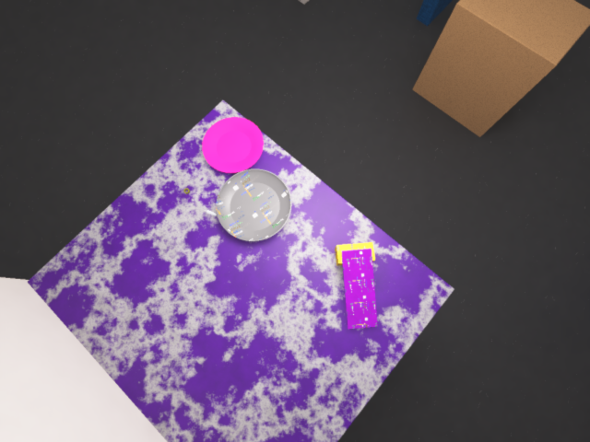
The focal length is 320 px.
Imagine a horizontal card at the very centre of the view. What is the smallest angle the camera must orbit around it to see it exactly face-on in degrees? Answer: 15°.
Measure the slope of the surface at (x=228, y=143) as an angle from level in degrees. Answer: 0°.
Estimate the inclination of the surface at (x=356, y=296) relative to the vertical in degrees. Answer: 73°.
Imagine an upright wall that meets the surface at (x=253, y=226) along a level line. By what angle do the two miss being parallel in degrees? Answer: 89°.
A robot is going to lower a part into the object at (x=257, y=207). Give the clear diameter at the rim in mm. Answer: 262 millimetres.
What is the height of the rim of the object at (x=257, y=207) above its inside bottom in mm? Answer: 26 millimetres.
